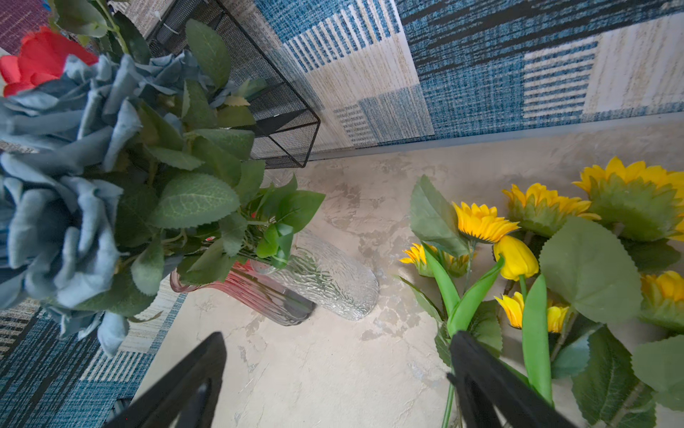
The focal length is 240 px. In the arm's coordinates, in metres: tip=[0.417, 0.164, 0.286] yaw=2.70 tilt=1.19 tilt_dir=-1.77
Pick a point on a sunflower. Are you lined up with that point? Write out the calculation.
Sunflower: at (481, 225)
Going straight down, the gripper lands at: (459, 391)
Error right in the picture ~ 0.077 m
Error up in the picture ~ 0.141 m
Picture right, in the arm's axes = (cos(yaw), sin(yaw)) = (cos(2.70), sin(2.70)) = (-0.904, 0.427)
Picture up, in the arm's axes = (-sin(yaw), cos(yaw)) = (-0.427, -0.904)
Move = error right * picture right + error up * picture up = 0.077 * (-0.904, 0.427) + 0.141 * (-0.427, -0.904) = (-0.130, -0.095) m
Target = tip + move = (0.417, 0.164) + (-0.130, -0.095) = (0.287, 0.069) m
Length of the move = sqrt((-0.130)**2 + (-0.095)**2) = 0.161 m
Lined up (within 0.02 m)? 0.161 >= 0.02, so no
